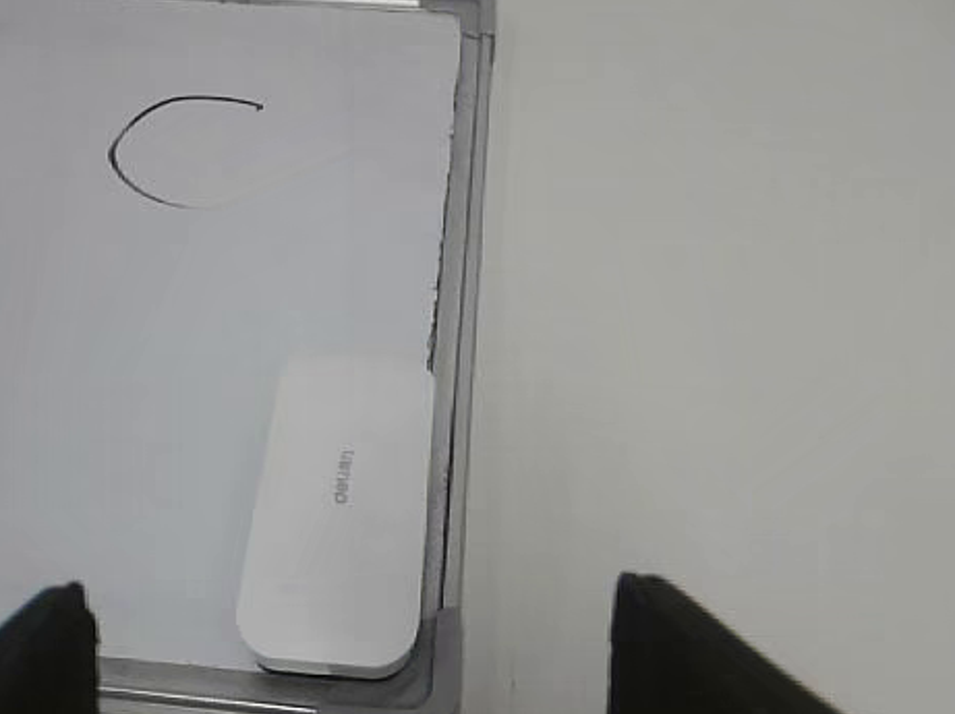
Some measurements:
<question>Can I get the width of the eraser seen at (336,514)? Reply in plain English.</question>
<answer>2.4 inches wide.</answer>
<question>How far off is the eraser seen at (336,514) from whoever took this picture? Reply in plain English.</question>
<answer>Roughly 13.9 inches.</answer>
